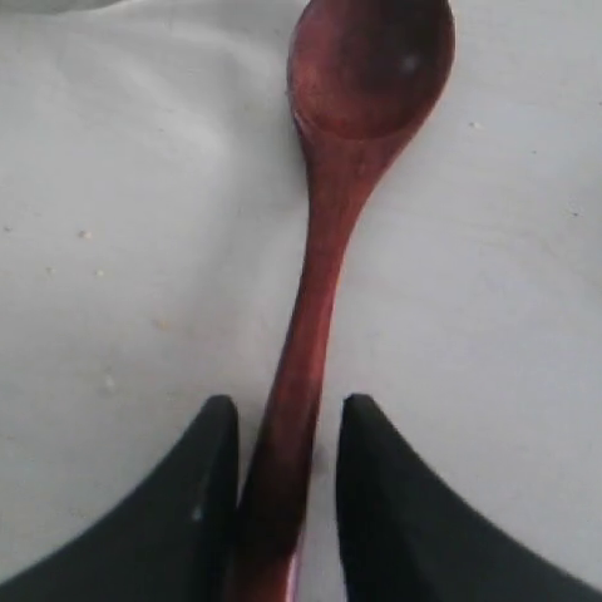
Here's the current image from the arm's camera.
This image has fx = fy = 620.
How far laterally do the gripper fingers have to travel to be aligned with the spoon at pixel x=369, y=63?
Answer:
It comes to 0.8in to the right.
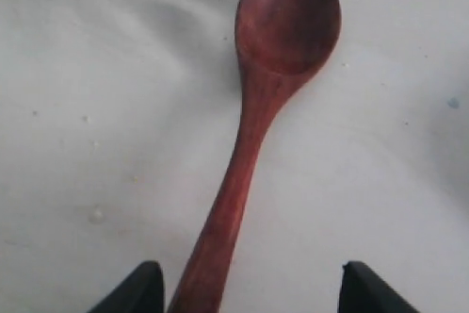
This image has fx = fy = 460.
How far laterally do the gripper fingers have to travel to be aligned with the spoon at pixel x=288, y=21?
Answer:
It comes to 0.6in to the right.
